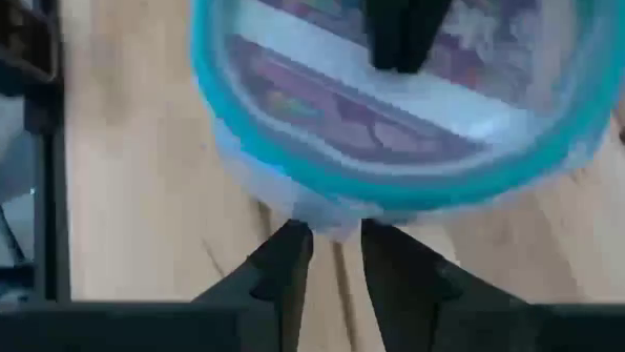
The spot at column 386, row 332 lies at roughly 3.4 inches from the camera.
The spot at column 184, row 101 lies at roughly 7.7 inches from the camera.
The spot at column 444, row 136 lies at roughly 3.9 inches from the camera.
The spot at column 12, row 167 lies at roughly 7.5 inches from the camera.
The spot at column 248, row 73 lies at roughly 4.2 inches from the camera.
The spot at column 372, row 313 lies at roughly 6.0 inches from the camera.
